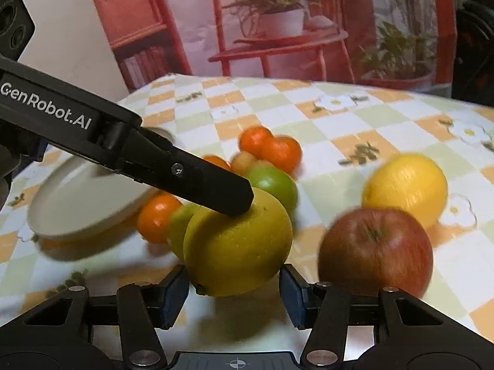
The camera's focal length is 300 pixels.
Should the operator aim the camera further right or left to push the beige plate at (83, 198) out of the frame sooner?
right
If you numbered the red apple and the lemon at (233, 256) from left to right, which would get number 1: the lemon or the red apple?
the lemon
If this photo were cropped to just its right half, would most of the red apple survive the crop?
yes
